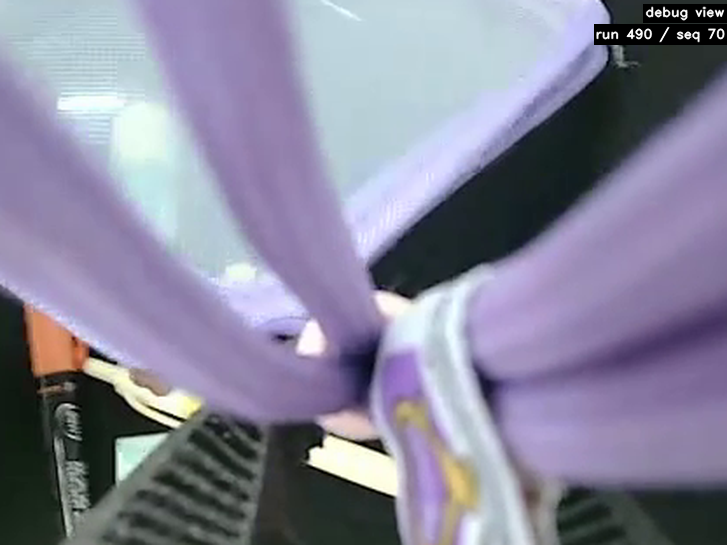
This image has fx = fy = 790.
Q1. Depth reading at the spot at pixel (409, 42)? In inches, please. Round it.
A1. 11in

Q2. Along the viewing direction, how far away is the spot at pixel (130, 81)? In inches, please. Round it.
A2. 10in

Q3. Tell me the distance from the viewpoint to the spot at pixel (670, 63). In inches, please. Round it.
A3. 12in

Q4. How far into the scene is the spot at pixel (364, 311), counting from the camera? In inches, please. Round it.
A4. 4in

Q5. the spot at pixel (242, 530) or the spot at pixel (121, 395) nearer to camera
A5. the spot at pixel (242, 530)

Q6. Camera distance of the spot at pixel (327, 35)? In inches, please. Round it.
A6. 11in

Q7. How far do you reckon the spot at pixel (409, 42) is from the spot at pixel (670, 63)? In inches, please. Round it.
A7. 4in

